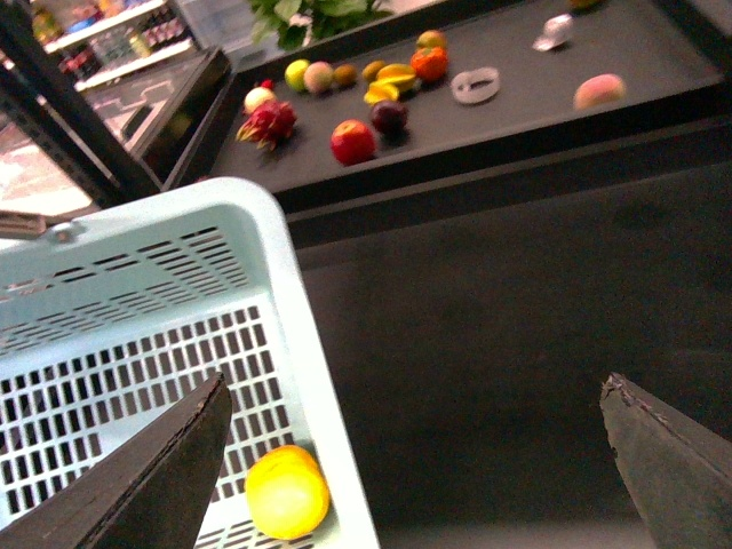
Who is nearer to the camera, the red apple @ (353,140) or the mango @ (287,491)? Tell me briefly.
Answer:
The mango sits closer.
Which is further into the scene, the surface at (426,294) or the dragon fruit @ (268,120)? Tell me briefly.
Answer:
It would be the dragon fruit @ (268,120).
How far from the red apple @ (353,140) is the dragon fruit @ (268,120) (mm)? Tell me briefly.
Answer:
Close to 291 millimeters.
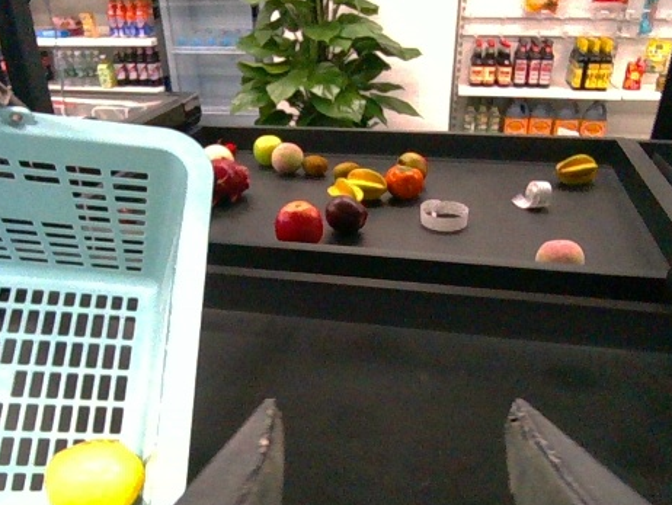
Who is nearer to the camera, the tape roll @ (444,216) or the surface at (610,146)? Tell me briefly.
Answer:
The tape roll @ (444,216) sits closer.
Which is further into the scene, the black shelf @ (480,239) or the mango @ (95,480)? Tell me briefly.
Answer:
It would be the black shelf.
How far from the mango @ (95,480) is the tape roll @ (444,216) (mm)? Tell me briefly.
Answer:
Close to 920 millimeters.
